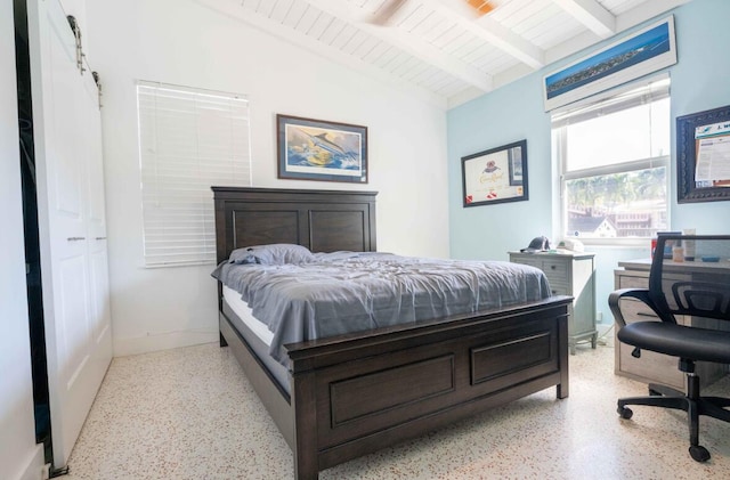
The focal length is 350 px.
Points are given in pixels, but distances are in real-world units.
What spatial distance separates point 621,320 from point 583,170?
186cm

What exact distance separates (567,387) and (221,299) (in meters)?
2.72

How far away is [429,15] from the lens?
3.20 m

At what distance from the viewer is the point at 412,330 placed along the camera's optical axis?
1.53 m

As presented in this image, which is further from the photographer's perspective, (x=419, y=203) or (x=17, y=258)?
(x=419, y=203)

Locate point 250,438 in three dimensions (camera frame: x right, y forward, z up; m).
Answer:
(-0.57, 1.75, -0.98)

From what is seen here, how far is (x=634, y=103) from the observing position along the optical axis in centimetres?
285

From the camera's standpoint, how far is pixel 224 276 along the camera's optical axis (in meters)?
2.77

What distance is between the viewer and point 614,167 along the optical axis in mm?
3031

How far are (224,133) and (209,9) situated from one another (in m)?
1.13

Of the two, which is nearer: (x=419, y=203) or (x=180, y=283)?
(x=180, y=283)

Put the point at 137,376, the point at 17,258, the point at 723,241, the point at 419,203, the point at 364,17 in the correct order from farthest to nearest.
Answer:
the point at 419,203
the point at 364,17
the point at 137,376
the point at 723,241
the point at 17,258

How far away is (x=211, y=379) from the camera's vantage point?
248cm

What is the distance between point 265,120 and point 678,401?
3668mm

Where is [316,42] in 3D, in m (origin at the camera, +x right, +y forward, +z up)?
(-0.51, 3.72, 2.07)

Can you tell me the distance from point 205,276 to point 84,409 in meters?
1.50

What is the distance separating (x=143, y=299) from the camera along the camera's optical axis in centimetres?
307

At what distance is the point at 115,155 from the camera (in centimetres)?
296

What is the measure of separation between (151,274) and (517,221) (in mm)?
3571

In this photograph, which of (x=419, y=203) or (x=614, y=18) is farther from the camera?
(x=419, y=203)

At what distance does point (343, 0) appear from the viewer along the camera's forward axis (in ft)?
10.1

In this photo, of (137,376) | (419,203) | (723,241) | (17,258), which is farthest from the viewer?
(419,203)

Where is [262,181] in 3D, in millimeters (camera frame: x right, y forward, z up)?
(-1021, 3539, 582)
